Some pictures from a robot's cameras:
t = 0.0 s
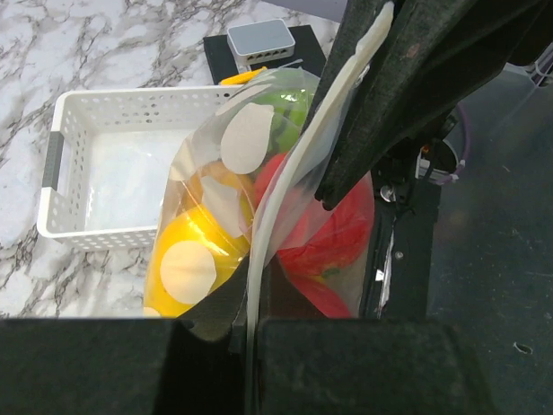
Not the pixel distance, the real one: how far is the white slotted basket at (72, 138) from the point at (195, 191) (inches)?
16 inches

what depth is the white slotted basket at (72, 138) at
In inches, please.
19 inches

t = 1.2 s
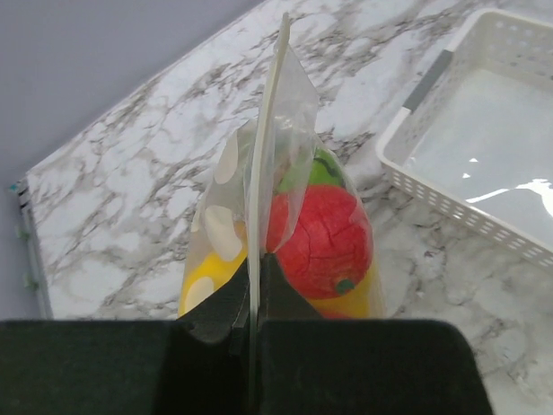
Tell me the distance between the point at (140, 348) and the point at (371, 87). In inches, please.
20 inches

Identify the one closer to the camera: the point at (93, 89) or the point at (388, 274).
The point at (388, 274)

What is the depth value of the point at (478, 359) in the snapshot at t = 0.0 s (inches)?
18 inches

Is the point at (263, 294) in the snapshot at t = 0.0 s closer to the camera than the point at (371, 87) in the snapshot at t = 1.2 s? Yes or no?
Yes

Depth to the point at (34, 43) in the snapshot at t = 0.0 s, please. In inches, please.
24 inches

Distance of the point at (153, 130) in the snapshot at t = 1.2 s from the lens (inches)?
23 inches

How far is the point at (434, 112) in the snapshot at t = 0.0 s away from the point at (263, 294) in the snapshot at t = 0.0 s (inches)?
3 inches

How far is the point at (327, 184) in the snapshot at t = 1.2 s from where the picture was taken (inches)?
8 inches

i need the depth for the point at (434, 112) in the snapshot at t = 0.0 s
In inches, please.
4 inches

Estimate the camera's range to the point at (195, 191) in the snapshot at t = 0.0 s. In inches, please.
6 inches

